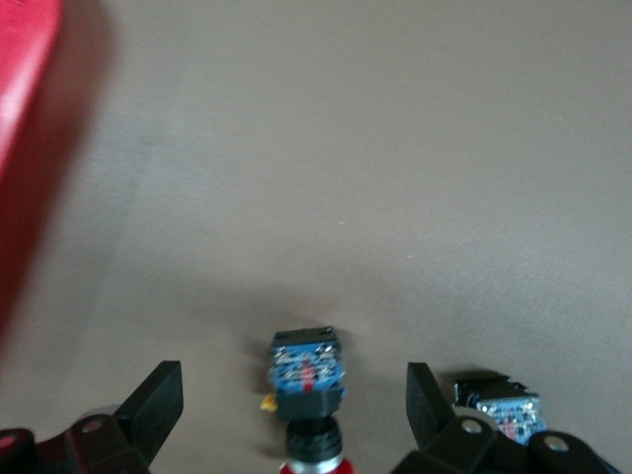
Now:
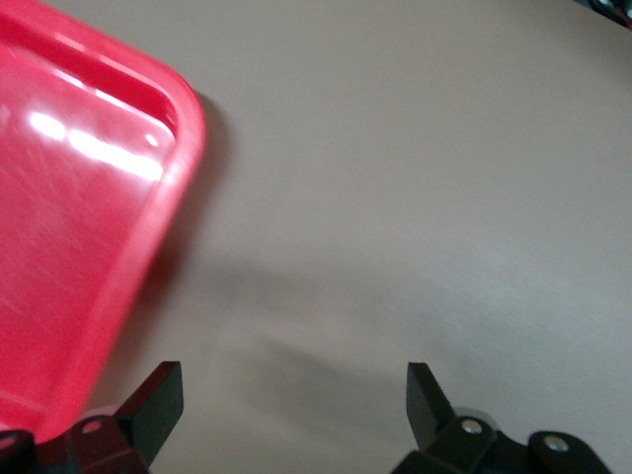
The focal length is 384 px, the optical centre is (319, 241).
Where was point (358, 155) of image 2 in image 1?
[259, 37]
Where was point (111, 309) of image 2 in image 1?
out of view
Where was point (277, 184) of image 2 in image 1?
[168, 75]
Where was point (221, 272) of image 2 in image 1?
[110, 178]
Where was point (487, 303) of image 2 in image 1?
[420, 201]
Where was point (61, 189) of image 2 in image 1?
out of view
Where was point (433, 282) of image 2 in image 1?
[354, 180]
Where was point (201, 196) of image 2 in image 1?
[82, 93]
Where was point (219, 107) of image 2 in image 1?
out of view
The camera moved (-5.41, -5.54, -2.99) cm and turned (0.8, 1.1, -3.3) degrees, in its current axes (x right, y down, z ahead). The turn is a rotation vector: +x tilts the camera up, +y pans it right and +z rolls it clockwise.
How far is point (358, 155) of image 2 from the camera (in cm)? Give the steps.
In image 1: (259, 37)
Lens distortion: small
Corrected for the turn = (259, 37) rotated by (-0.8, -1.1, 3.3) degrees = (264, 40)
Shift in y = 40 - 155 = -115 px
Pixels from centre = 40 - 241 = -201 px
Depth = (focal length × move down - pixels from centre × move ahead) / shift = (384 × (-5.54) - (-201) × (-2.99)) / (-115) = (-2127.36 - 600.99) / (-115) = -2728.35 / (-115) = 23.7 cm
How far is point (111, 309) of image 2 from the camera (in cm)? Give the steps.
In image 1: out of view, so can't triangulate
Depth by eye ≈ 19.6 cm
